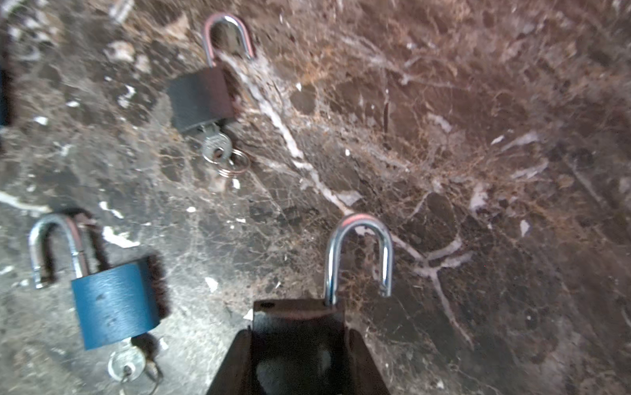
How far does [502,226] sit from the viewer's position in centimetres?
16.3

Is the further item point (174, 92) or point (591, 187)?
point (591, 187)

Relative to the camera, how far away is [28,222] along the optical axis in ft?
0.452

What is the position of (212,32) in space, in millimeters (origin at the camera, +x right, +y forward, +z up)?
(-62, 152, 92)

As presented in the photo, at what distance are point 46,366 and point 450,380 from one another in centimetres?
22.5

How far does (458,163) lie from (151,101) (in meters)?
0.183

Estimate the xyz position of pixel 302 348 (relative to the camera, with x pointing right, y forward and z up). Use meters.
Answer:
(-0.004, 0.081, -0.043)

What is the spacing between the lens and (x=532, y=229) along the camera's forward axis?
165 millimetres

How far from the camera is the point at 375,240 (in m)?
0.156

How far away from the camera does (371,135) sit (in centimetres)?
15.8

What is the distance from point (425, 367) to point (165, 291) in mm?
152

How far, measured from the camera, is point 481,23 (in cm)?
16.8

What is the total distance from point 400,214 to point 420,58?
0.088 m

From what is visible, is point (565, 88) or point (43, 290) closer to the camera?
point (43, 290)

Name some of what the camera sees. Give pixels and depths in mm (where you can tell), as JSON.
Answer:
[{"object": "shackle", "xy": [333, 259]}, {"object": "padlock", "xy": [296, 315], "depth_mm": 85}]

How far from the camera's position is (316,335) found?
8.3 centimetres

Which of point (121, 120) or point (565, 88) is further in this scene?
point (565, 88)

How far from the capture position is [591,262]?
6.58 inches
